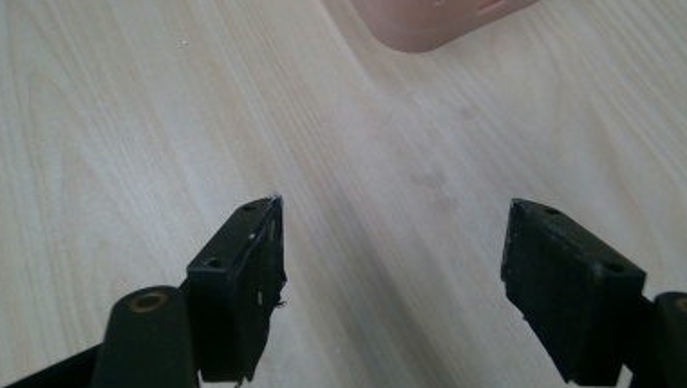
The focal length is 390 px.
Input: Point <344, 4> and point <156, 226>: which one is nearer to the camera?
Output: point <156, 226>
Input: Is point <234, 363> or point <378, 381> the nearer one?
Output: point <234, 363>
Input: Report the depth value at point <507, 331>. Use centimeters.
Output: 13.2 centimetres
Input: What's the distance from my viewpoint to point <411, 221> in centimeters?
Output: 14.2 centimetres
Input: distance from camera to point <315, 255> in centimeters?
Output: 14.0 centimetres
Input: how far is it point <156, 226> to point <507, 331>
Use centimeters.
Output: 13.0 centimetres
